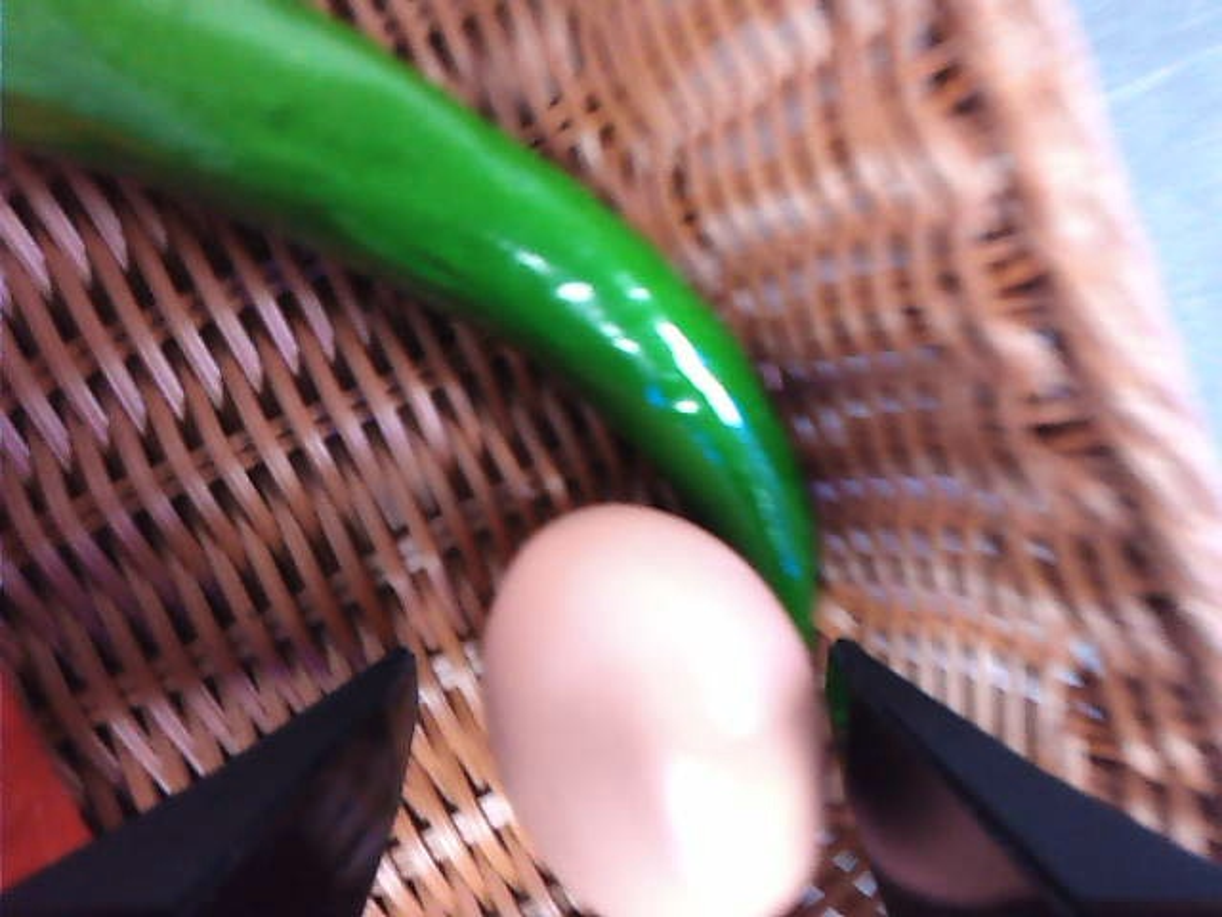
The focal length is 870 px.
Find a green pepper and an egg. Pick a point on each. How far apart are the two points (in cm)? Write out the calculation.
Green pepper: pixel (256, 106), depth ~ 9.1 cm
Egg: pixel (652, 705), depth ~ 10.5 cm
Gap across the image ~ 7.8 cm
Depth gap = 10.5 - 9.1 = 1.4 cm
Distance = sqrt(gap across the image**2 + depth gap**2) = sqrt(7.8**2 + 1.4**2) = 7.9 cm
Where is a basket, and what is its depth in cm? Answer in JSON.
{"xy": [277, 472], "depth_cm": 12.7}
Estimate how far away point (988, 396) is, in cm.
11.2
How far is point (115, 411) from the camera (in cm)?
12.1
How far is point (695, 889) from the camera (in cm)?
10.5
